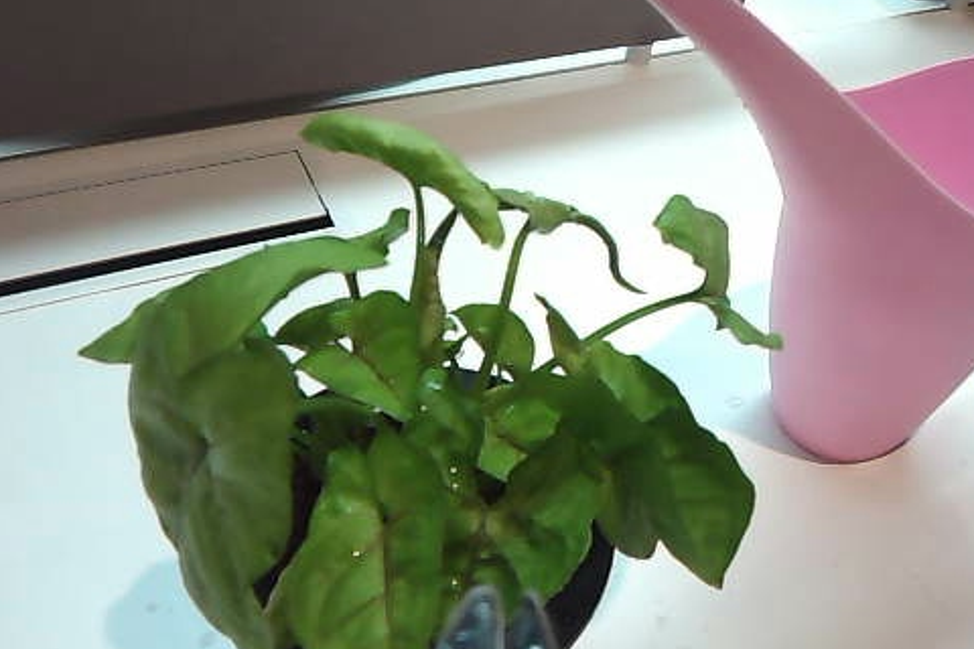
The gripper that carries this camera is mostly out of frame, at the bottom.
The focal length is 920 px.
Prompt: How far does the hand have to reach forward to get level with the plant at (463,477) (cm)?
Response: Roughly 11.2 centimeters.

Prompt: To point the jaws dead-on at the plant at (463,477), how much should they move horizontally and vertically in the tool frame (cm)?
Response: You'd move 2.5 centimeters left and 8.1 centimeters down.

